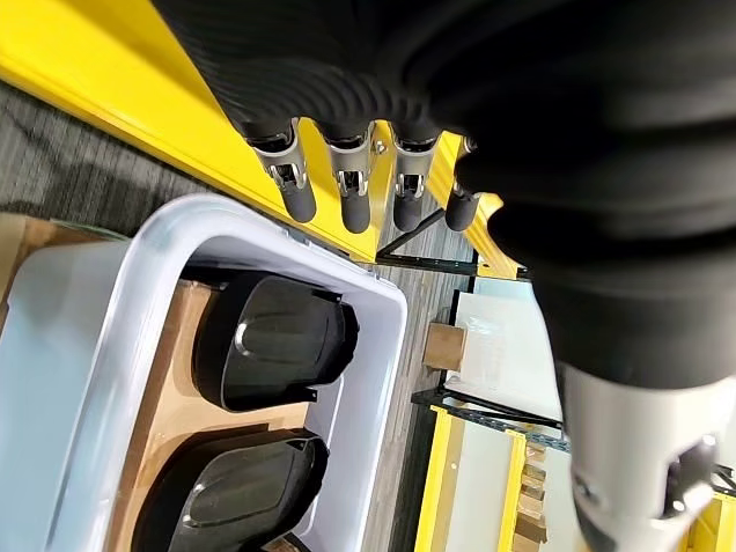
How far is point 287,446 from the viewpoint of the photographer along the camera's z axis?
16.72 inches

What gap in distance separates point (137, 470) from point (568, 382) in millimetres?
333

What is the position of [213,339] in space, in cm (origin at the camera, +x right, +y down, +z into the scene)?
(-13.0, 5.4, 30.6)

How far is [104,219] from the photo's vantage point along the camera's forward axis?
0.61 m

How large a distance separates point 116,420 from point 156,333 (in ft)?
0.17

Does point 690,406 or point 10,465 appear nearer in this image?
point 690,406

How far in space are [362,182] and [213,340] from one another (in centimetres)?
21.5

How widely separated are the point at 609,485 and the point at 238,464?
37.6cm

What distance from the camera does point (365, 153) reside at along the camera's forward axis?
0.15 meters

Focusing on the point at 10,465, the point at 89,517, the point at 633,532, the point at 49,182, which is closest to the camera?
the point at 633,532

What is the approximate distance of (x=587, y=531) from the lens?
0.253 ft

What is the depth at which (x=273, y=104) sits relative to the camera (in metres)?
0.09

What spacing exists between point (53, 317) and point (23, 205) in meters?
0.34

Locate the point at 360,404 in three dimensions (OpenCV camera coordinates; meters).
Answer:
(-0.012, 0.201, 0.554)

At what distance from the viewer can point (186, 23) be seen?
0.07 metres

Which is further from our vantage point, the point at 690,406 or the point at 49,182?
the point at 49,182

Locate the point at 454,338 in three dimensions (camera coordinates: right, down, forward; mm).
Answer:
(437, 319, 1811)

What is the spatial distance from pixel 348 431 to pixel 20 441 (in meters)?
0.38

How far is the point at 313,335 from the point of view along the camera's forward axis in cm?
44.8

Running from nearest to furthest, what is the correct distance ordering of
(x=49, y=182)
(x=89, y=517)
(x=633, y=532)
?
(x=633, y=532)
(x=89, y=517)
(x=49, y=182)

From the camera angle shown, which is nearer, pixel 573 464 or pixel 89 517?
pixel 573 464

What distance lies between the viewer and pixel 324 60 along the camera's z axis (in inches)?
2.82

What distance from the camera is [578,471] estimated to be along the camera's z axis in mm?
74
